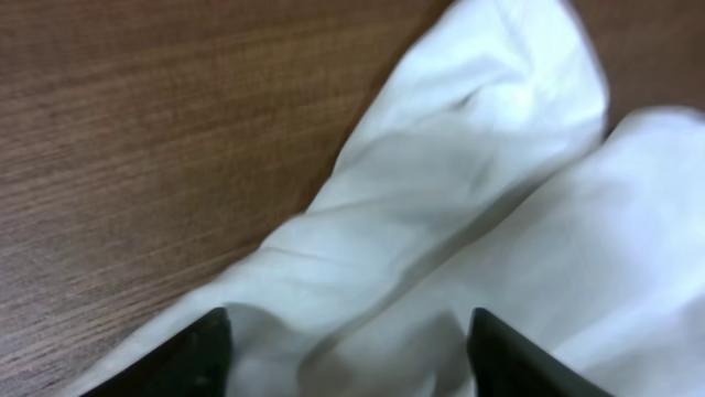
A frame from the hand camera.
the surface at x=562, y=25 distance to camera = 148 mm
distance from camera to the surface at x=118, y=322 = 104 mm
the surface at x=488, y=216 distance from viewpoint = 129 mm
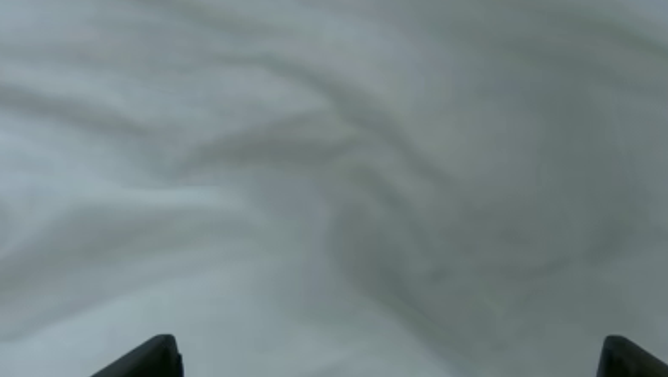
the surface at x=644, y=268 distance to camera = 250 mm
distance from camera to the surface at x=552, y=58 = 217 mm
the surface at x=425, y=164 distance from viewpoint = 212 mm
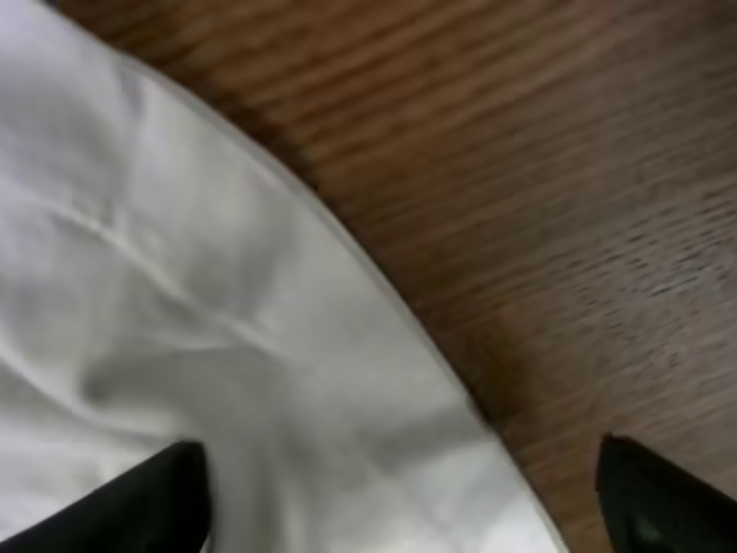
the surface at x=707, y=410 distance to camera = 112 mm
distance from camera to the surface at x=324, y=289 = 99 mm
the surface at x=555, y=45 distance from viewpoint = 88 mm
